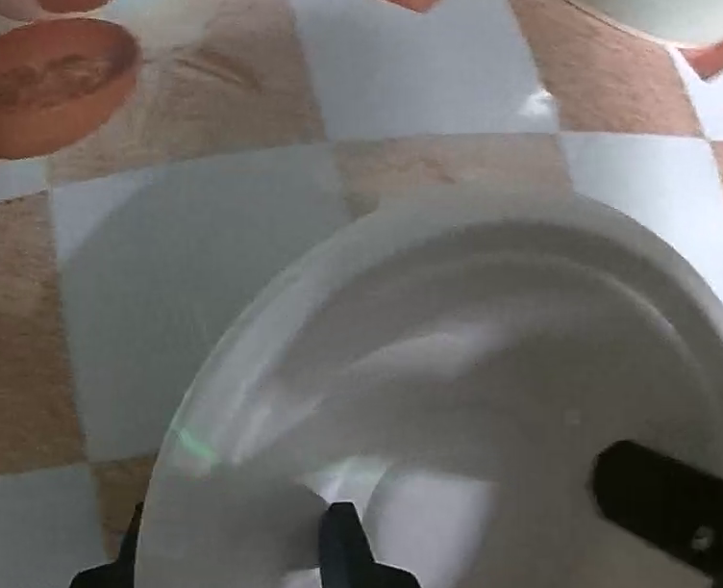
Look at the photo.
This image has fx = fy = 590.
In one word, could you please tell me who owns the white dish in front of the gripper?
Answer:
Unknown.
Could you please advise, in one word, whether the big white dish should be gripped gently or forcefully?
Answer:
Gently.
How far is point x=272, y=232 from where the picture was taken? Give it in cm. No need to be exact.
Answer:
16 cm
Point x=120, y=267 — depth? Give it in cm. No need to be exact.
Answer:
15 cm
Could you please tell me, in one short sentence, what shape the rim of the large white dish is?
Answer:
The rim of the dish is round.
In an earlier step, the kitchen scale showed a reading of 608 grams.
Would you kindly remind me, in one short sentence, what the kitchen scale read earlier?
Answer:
The kitchen scale read 608 grams.
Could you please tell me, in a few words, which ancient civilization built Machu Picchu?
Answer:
The Inca civilization.
Is point x=137, y=285 more remote from the camera than point x=686, y=256?
Answer:
no
How far does the camera sit from the shallow white round bowl @ x=458, y=410? Give it in cm. No need to be exact.
Answer:
15 cm
